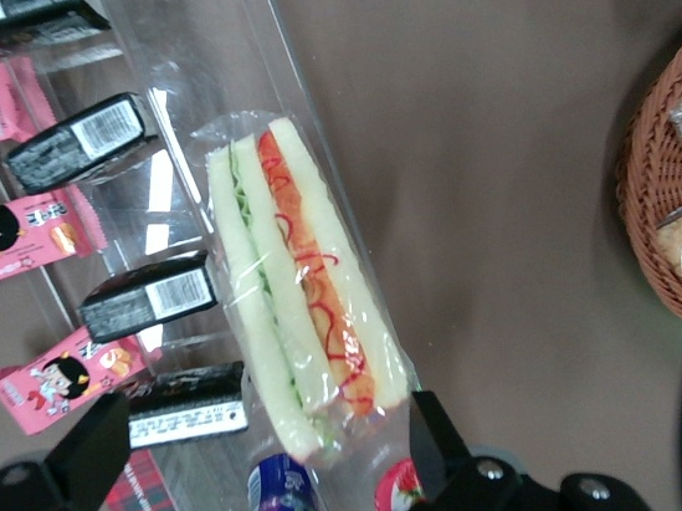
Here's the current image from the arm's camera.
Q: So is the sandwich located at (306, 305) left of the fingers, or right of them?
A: Right
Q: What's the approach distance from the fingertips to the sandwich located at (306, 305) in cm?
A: Approx. 2.8 centimetres
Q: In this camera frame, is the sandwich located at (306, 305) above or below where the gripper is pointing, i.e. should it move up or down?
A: Up
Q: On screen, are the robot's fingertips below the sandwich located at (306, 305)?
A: Yes
